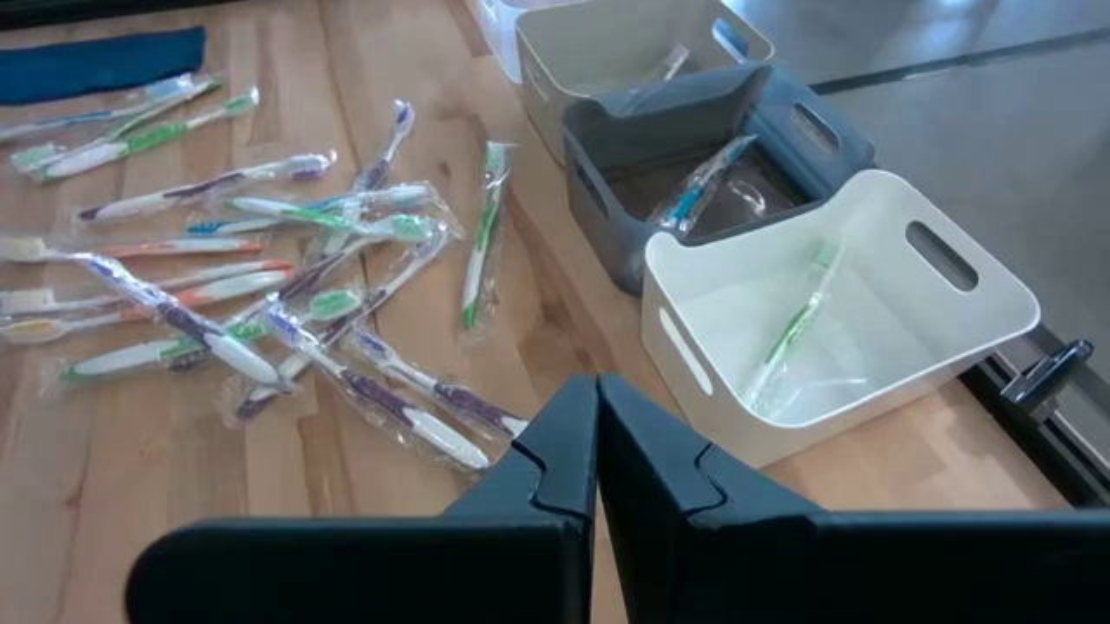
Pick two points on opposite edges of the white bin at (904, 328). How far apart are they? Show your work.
Physical size ≈ 20.5 cm
Opposite edges: (661, 372), (967, 236)
Apparent size = sqrt((967 - 661)^2 + (372 - 236)^2) = 335 px
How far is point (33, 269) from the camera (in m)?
0.409
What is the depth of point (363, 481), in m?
0.323
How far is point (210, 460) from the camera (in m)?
0.329
